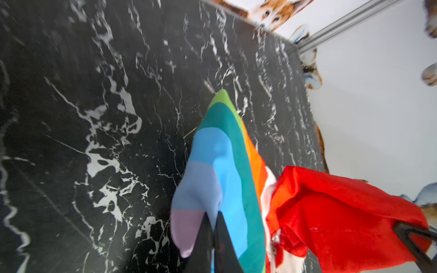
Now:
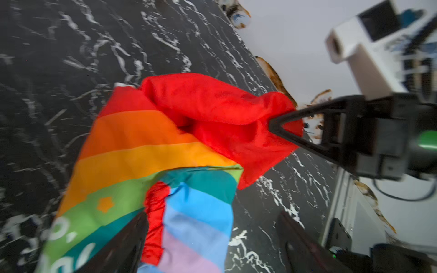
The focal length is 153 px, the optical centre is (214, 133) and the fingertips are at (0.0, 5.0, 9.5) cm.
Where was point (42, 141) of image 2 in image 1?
[178, 152]
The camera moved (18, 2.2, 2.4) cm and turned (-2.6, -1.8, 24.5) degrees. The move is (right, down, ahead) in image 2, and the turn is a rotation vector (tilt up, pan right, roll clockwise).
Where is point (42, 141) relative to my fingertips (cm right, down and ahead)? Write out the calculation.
Match in image 1: (178, 152)
Lens distortion: small
Without the rotation = (178, 152) rotated by (2.6, 1.8, -24.5) degrees = (193, 157)
Parallax in x = 193 - 42 = 151 px
Pixels from centre = 193 - 214 = -21 px
Depth = (focal length · move right - pixels from centre · move ahead) / parallax = (153 · 18 - (-21) · 2.4) / 151 = (2754 - (-50.4)) / 151 = 2804.4 / 151 = 18.6 cm
Right of the camera = (x - centre x) · depth / focal length = (42 - 214) · 18.6 / 153 = -20.9 cm
Down from the camera = (y - centre y) · depth / focal length = (141 - 133) · 18.6 / 153 = 1.0 cm
From the fingertips = (right, down, depth) - fingertips = (-20.9, 1.0, 18.6) - (0.0, 5.0, 9.5) = (-20.9, -4.0, 9.1) cm
Would the fingertips close on that exact spot? no
